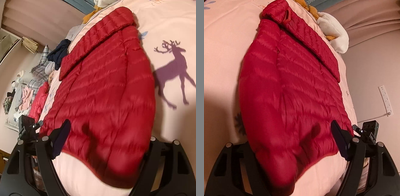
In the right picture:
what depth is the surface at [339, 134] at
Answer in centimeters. Roughly 8.8 centimeters from the viewpoint.
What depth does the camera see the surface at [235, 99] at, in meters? That's 0.080 meters.
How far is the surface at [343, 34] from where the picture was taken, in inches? Around 26.8 inches.
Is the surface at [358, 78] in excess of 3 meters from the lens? No.
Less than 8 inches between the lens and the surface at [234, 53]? Yes.
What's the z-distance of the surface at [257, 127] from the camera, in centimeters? Depth: 6.2 centimeters.
